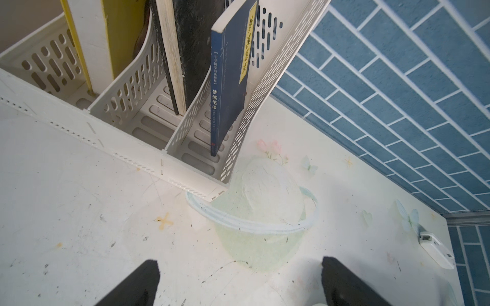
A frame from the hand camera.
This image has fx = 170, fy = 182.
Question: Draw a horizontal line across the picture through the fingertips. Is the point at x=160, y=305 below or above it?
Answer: Below

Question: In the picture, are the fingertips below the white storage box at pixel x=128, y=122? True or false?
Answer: True

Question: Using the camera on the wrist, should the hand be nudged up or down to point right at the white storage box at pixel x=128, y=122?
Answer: Up

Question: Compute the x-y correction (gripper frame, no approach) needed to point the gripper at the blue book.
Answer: 0.007 metres to the left, 0.120 metres up

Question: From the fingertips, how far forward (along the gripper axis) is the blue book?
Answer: About 0.136 metres

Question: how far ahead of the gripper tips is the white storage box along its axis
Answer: About 0.200 metres

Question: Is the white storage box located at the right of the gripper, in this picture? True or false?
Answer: False

